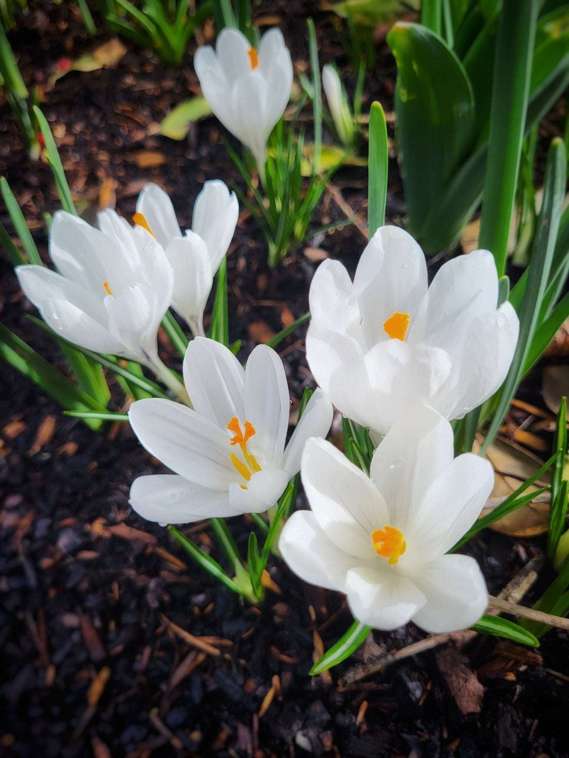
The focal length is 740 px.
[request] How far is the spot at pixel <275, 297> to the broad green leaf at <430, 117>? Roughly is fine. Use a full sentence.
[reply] Between the spot at pixel <275, 297> and the broad green leaf at <430, 117>, the distance is 105 millimeters.
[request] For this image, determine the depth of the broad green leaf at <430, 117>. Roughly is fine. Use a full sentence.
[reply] In camera coordinates, the broad green leaf at <430, 117> has a depth of 284 millimeters.
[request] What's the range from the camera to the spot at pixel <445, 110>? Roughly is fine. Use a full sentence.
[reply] In camera coordinates, the spot at pixel <445, 110> has a depth of 277 millimeters.
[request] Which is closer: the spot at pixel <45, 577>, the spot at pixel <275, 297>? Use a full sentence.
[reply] Out of the spot at pixel <45, 577> and the spot at pixel <275, 297>, closest to the camera is the spot at pixel <45, 577>.
